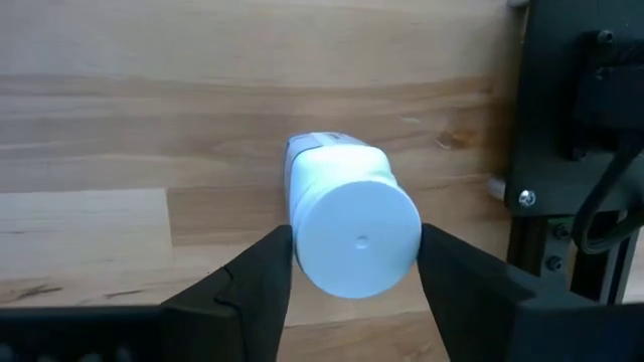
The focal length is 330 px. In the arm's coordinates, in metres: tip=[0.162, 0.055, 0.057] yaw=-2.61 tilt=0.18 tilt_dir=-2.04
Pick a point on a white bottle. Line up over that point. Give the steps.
White bottle: at (354, 217)
Where the gripper would land: (359, 236)
Error right in the image ≈ -0.005 m
Error up in the image ≈ 0.012 m
Image right, in the arm's axes = (cos(yaw), sin(yaw)) = (cos(-2.61), sin(-2.61)) = (-0.862, -0.507)
Image up, in the arm's axes = (-sin(yaw), cos(yaw)) = (0.507, -0.862)
Move = error right × image right + error up × image up = -0.005 × (-0.862, -0.507) + 0.012 × (0.507, -0.862) = (0.010, -0.008) m
Goal = tip + move = (0.162, 0.055) + (0.010, -0.008) = (0.172, 0.047) m
Length of the move = √(0.010² + (-0.008)²) = 0.013 m
Lined up already (within 0.02 m)? 0.013 < 0.02, so yes
